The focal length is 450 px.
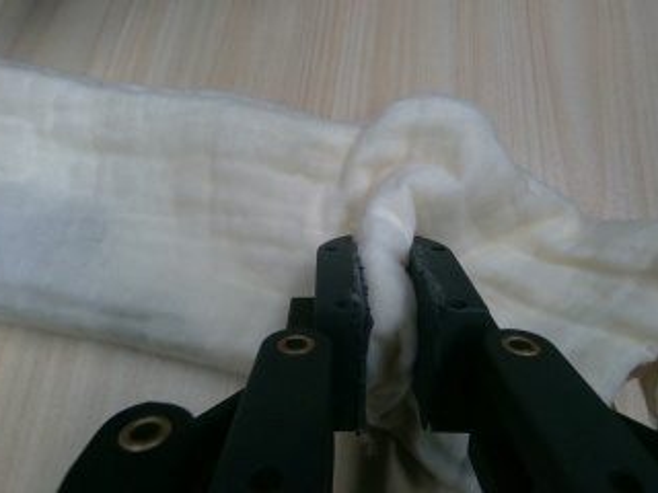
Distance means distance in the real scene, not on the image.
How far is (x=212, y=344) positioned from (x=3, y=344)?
0.050m

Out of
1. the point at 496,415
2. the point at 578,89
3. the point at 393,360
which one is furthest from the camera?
the point at 578,89

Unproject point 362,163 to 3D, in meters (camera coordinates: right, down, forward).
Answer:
(0.009, -0.022, 0.116)

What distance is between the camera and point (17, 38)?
157 millimetres

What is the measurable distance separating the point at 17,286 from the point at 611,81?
0.599 feet

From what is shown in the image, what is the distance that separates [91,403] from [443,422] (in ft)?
0.227

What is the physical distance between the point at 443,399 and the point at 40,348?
0.270ft

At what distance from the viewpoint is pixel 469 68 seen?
15.0cm

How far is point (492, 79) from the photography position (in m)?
0.148

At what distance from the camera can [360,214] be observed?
0.108 metres

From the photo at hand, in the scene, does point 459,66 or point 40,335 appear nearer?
point 40,335

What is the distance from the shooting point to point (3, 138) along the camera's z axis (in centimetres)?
11.7

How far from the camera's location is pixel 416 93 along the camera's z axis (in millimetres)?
146

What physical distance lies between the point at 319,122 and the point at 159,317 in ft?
0.217

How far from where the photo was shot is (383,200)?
0.107 meters

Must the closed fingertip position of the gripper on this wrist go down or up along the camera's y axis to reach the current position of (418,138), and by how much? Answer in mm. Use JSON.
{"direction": "up", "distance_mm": 36}

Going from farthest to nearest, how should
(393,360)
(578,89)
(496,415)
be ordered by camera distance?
(578,89), (393,360), (496,415)

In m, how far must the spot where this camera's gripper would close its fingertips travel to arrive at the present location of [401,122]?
0.042

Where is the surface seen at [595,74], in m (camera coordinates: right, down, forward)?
(0.091, -0.059, 0.149)

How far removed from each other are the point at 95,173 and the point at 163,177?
0.68 inches

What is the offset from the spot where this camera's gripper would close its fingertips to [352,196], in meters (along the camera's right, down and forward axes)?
(-0.007, -0.019, -0.001)

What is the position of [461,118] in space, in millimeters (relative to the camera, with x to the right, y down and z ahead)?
(36, -35, 119)

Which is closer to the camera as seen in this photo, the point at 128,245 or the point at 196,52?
the point at 128,245

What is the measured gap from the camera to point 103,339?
0.300ft

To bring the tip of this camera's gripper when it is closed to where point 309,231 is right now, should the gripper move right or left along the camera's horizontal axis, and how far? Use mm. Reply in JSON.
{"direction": "left", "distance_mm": 18}

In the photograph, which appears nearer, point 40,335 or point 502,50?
point 40,335

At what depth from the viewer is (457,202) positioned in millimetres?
109
